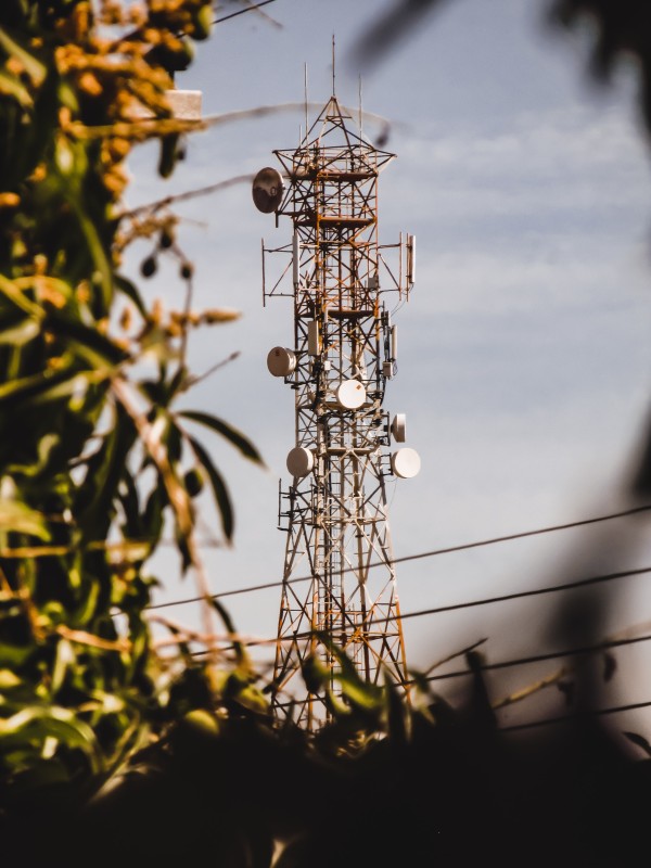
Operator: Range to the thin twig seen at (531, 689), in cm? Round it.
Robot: 301cm
